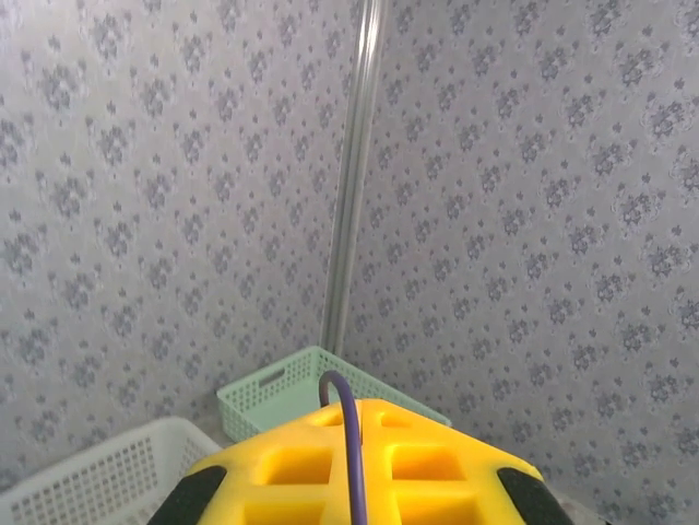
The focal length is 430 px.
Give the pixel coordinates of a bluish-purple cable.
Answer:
(352, 461)

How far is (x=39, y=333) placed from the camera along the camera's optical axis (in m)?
0.558

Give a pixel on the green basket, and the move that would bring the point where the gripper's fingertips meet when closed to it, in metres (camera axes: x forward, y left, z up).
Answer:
(285, 387), offset (0.778, 0.142, -0.218)

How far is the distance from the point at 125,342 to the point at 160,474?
20.2 centimetres

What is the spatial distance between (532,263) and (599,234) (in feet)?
0.379

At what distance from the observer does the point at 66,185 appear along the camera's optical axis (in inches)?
20.90

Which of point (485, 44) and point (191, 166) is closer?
point (191, 166)

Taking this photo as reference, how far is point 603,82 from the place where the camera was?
0.635m

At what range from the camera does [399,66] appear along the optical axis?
83.7 centimetres

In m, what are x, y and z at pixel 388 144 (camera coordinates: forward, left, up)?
(0.886, -0.069, 0.244)

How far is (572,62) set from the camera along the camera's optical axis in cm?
65.4

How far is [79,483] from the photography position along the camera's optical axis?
0.543 m

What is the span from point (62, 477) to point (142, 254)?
30.4 centimetres

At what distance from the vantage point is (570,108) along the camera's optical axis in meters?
0.669

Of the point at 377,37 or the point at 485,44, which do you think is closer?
the point at 485,44

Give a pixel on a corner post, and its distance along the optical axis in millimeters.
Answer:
(355, 164), 924 millimeters

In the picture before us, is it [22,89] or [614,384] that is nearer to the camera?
[22,89]

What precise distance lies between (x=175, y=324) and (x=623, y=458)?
790 mm

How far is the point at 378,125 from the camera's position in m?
0.892

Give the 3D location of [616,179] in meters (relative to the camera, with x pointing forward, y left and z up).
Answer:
(0.650, -0.401, 0.127)
